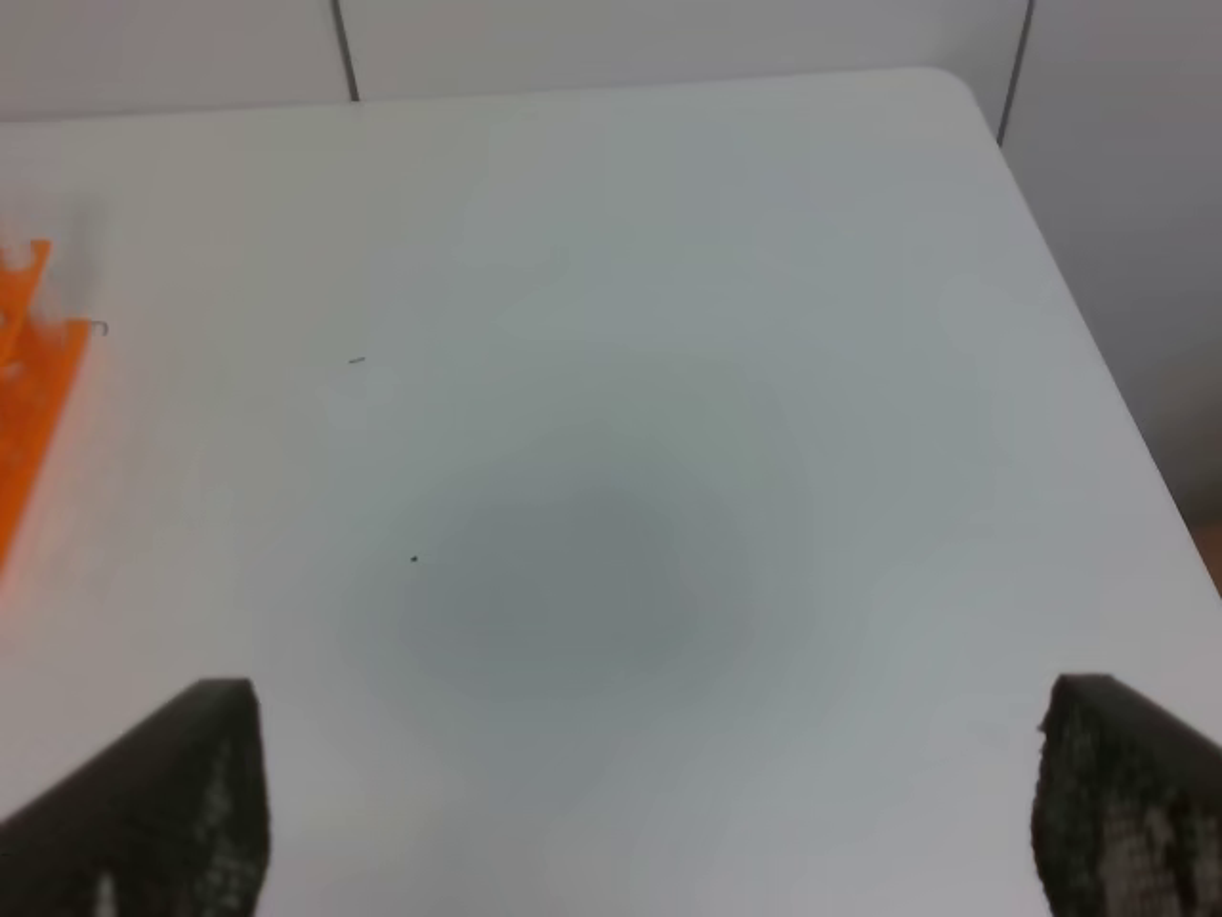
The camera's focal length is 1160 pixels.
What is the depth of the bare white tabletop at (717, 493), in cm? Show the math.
Physical span: about 46.3 cm
Endpoints: (37, 493), (1167, 493)
Apparent span = 1167 - 37 = 1130 px
Distance = focal length * physical span / apparent span = 1160 * 46.3 / 1130 = 47.5 cm
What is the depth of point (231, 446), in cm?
50.4
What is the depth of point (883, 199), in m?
0.616
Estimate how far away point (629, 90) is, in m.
0.694
